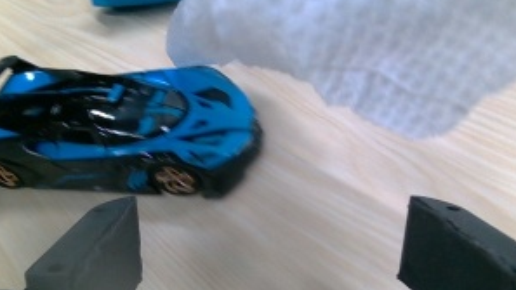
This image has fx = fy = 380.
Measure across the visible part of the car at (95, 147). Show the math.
True span ≈ 5.5 cm
Opposite edges: (93, 187), (99, 75)
Apparent span = √((99 − 93)² + (187 − 75)²) = 112 px
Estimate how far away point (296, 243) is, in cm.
14.9
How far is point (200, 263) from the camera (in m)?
0.150
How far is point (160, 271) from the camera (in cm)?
15.0
